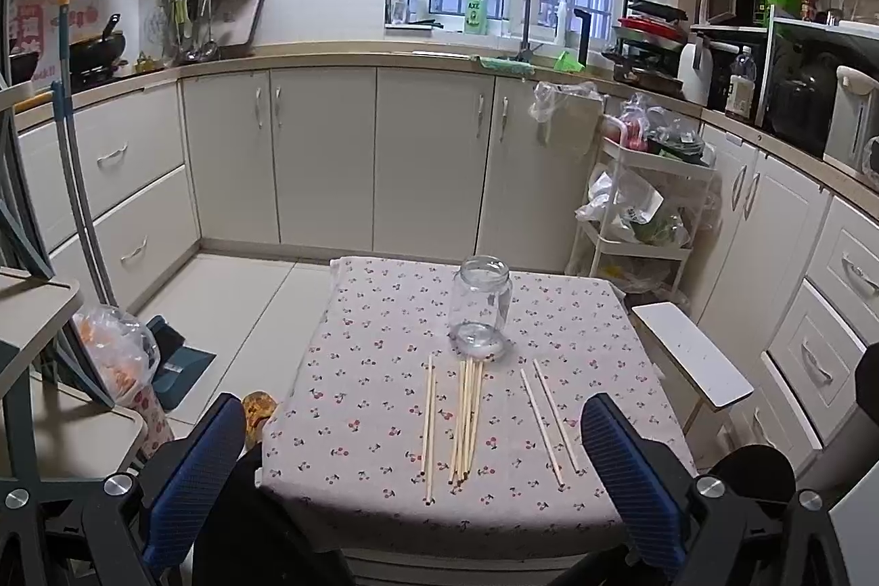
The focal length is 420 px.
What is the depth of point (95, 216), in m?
0.960
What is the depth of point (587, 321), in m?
0.660
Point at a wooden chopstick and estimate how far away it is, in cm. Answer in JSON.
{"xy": [540, 373], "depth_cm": 55.5}
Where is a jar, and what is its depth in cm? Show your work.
Position in the image: (480, 302)
Opposite edges: (450, 302), (508, 310)
Apparent span = √((508 - 450)² + (310 - 302)²) = 59 px
Actual span ≈ 8.1 cm
Distance from the camera = focal length · actual span / apparent span = 420 · 8.1 / 59 = 57.7 cm
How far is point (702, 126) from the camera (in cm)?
110.7
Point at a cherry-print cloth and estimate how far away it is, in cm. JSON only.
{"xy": [344, 437], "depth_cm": 44.4}
